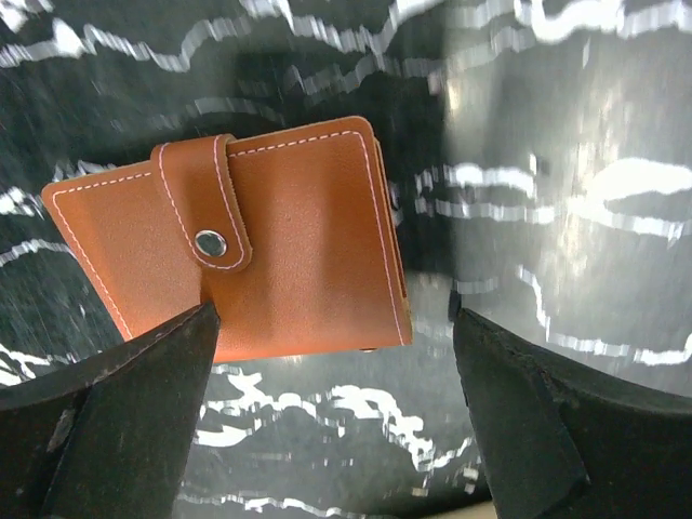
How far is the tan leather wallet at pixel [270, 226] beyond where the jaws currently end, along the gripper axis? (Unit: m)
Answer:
0.007 m.
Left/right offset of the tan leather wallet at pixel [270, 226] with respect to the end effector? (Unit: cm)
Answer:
Left: 1.8 cm.
